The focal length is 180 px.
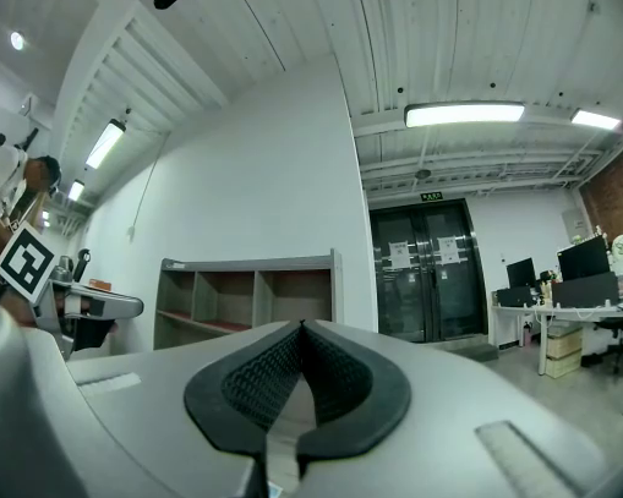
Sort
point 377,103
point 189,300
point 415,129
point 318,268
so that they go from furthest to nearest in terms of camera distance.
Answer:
point 415,129 > point 377,103 > point 189,300 > point 318,268

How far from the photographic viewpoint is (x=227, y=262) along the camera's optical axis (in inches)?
30.50

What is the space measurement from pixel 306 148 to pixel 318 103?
36.3 centimetres

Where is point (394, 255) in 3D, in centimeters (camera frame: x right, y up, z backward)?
(147.8, -12.5, -314.7)

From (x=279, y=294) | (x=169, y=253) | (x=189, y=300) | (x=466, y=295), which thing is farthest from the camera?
(x=466, y=295)

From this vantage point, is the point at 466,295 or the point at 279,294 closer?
the point at 279,294

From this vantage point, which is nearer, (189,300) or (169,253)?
(189,300)

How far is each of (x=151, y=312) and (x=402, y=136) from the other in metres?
2.878

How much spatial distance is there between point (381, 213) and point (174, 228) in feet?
10.800

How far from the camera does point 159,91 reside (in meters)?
1.099

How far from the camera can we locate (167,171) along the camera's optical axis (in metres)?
1.260

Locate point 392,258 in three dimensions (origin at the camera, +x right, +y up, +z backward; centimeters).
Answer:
(142.9, -18.9, -314.5)

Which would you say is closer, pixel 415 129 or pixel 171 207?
pixel 171 207

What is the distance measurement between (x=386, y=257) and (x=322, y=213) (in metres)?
2.820

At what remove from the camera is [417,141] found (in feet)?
6.177

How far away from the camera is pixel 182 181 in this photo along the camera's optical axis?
1104 millimetres

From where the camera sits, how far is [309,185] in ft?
2.455

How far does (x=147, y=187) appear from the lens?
52.85 inches

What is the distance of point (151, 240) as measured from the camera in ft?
3.534

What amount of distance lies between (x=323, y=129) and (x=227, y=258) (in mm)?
785

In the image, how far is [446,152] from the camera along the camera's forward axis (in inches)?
76.84

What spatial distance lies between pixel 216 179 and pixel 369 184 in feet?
8.281

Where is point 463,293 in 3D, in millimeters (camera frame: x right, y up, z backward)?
(2551, -794, -2624)
